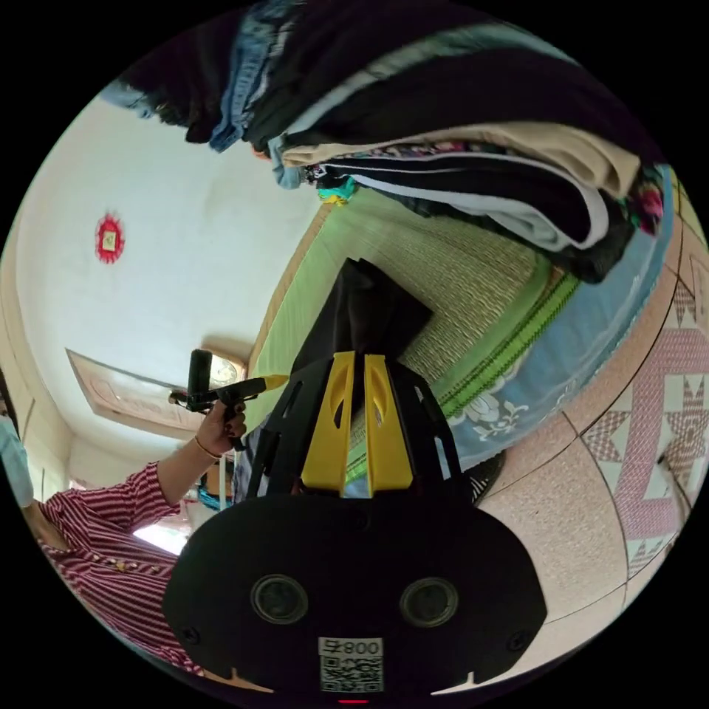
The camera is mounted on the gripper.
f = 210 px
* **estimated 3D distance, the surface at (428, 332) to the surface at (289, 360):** 43.5 centimetres.
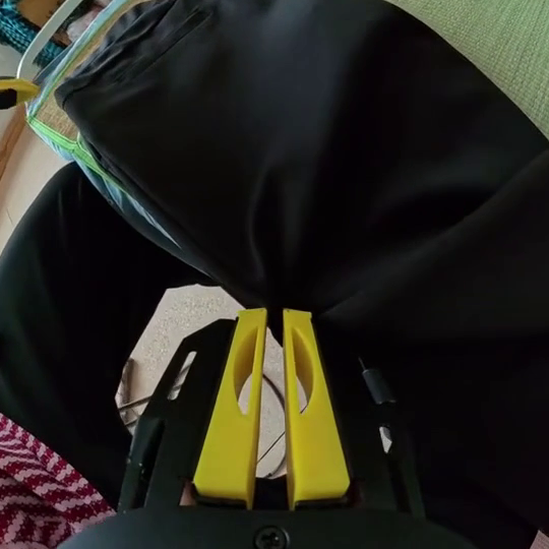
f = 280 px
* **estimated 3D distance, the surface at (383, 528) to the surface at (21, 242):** 44.2 centimetres.
